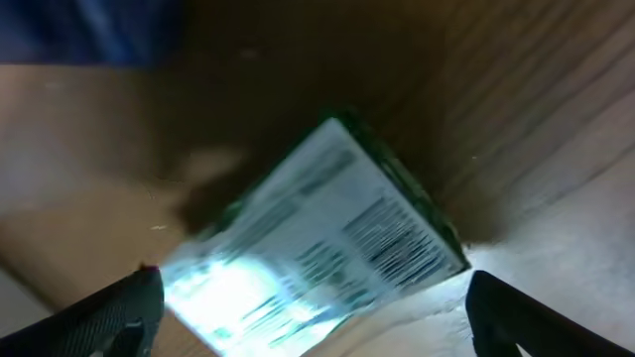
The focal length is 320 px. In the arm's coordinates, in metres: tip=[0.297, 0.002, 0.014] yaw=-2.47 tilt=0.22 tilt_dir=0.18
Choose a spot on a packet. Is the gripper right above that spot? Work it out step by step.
Packet: at (327, 238)
Going straight down, the gripper lands at: (313, 295)
Gap right in the picture ≈ 0.004 m
Gap up in the picture ≈ 0.021 m
Picture right, in the arm's axes = (cos(yaw), sin(yaw)) = (cos(-2.47), sin(-2.47)) = (-0.783, -0.622)
Picture up, in the arm's axes = (-sin(yaw), cos(yaw)) = (0.622, -0.783)
Move = gap right × picture right + gap up × picture up = 0.004 × (-0.783, -0.622) + 0.021 × (0.622, -0.783) = (0.010, -0.019) m
New position = tip + move = (0.297, 0.002) + (0.010, -0.019) = (0.307, -0.017) m
Distance to move = √(0.010² + (-0.019)²) = 0.021 m
Lined up (within 0.02 m)? 0.021 ≥ 0.02, so no
